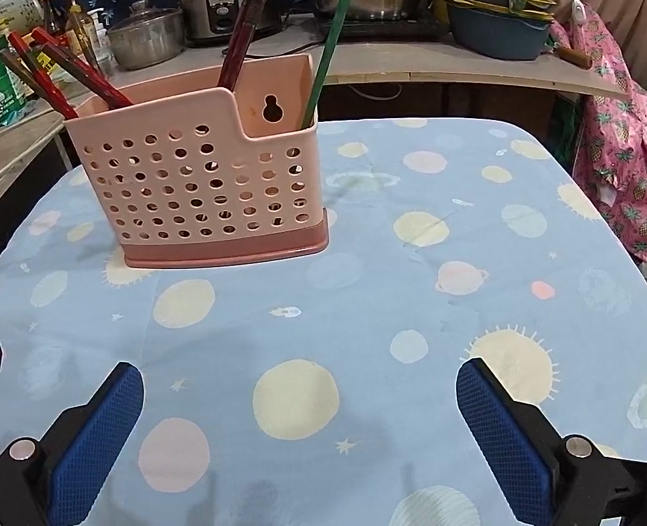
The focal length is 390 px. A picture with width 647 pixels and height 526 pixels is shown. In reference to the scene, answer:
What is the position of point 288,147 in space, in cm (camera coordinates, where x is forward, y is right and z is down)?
(25.6, -2.3, -7.8)

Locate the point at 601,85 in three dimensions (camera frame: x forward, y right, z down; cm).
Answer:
(58.4, 57.7, -35.8)

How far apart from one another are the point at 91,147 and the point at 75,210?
20.3 cm

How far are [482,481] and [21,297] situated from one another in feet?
1.370

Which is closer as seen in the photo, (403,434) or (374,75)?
(403,434)

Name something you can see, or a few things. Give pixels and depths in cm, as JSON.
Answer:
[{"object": "planet-print tablecloth", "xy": [423, 276], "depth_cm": 29.0}, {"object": "green chopstick", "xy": [330, 44], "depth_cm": 24.7}]

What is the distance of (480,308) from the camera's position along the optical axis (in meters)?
0.264

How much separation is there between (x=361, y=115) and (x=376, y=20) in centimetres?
22.6

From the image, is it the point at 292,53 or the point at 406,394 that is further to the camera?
the point at 292,53

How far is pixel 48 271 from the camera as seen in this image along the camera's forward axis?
327 mm

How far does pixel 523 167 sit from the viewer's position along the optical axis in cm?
39.5

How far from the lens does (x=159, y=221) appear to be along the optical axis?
0.292m

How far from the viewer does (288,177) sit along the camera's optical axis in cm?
27.3

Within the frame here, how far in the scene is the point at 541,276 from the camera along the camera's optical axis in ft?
0.915

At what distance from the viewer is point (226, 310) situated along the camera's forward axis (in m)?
0.280

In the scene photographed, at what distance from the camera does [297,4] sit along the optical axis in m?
0.980

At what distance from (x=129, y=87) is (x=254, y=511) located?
1.036 ft

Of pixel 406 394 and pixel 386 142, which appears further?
pixel 386 142
